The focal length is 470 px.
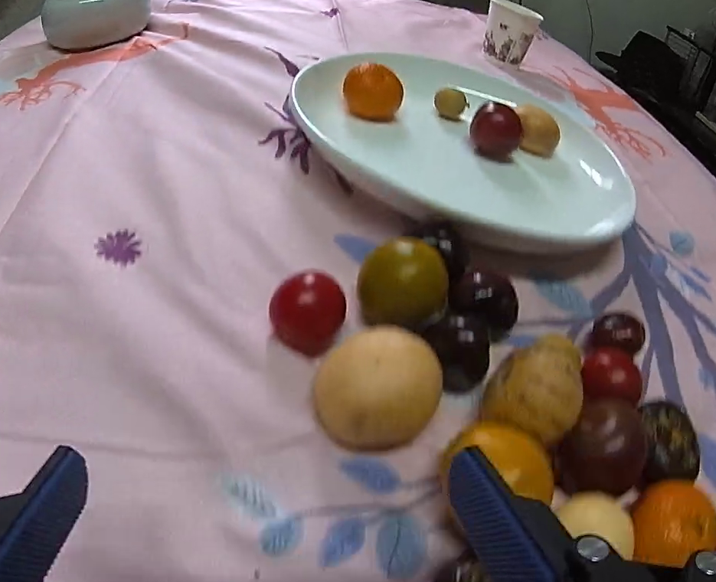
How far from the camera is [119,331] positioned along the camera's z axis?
178 millimetres

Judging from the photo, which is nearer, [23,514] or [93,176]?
[23,514]

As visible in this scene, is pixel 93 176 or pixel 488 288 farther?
pixel 93 176

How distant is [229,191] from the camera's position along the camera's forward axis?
0.260m

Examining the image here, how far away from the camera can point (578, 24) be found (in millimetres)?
1174

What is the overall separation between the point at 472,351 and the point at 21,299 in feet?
0.658

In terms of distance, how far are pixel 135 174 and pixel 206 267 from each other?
9.9 cm

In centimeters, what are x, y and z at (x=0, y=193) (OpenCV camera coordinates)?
(-21.8, -6.6, 22.6)

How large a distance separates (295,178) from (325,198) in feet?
0.083

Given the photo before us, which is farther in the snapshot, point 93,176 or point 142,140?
point 142,140

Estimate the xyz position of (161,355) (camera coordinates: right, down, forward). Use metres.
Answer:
(-0.078, 0.026, 0.175)

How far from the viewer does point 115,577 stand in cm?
11.3

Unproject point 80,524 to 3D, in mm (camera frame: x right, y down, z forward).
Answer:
(-89, 78, 122)

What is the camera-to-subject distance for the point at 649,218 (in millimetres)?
334

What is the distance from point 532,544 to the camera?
2.99 inches

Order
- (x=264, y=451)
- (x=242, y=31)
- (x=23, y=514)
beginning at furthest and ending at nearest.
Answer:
(x=242, y=31) > (x=264, y=451) > (x=23, y=514)

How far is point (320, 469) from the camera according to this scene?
156mm

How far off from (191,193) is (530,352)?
0.648 ft

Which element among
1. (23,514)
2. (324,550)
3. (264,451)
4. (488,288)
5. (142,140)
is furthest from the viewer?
(142,140)

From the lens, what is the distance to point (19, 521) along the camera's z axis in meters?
0.064

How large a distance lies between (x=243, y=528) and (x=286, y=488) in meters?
0.021

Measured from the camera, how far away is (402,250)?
0.639 ft

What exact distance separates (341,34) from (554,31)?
1033 mm
